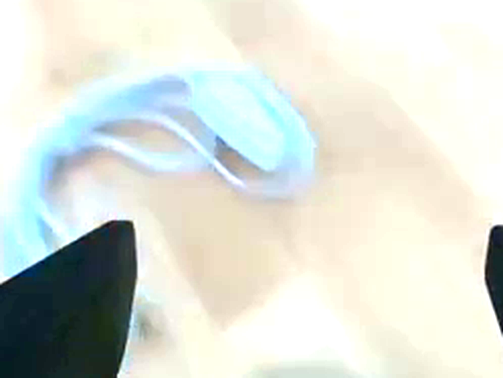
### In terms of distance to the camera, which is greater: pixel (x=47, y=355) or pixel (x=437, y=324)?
Pixel (x=437, y=324).

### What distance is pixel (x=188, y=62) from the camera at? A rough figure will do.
Around 351 mm.

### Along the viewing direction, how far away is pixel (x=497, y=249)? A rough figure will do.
Around 105 mm.

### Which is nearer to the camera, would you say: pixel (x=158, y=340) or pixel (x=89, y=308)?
Pixel (x=89, y=308).

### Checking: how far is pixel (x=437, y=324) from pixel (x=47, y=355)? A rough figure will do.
Around 229 mm.

